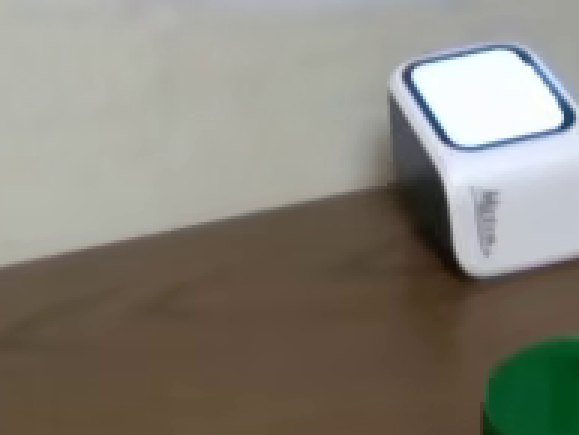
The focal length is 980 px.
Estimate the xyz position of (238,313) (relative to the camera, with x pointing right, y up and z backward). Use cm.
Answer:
(-2.7, -5.1, -51.0)

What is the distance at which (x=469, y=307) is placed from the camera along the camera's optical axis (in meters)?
0.49

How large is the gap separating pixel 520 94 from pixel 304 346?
0.18 m

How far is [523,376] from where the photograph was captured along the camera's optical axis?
285 mm

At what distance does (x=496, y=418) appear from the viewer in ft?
0.88

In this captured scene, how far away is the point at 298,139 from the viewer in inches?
24.55

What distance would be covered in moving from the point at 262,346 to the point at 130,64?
8.02 inches

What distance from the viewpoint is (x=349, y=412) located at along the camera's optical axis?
1.372 ft

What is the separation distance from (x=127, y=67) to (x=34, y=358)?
0.19 metres

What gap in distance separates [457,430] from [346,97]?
0.906ft

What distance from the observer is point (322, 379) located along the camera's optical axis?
1.454 ft

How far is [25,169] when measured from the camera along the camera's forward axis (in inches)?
23.32

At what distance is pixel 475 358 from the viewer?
1.459 ft

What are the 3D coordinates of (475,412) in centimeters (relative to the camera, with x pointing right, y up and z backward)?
(7.7, -8.2, -40.8)

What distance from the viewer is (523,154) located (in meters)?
0.50

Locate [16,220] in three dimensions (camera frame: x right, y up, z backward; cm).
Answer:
(-17.1, -0.2, -60.2)

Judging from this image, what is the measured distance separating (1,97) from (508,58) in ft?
0.95
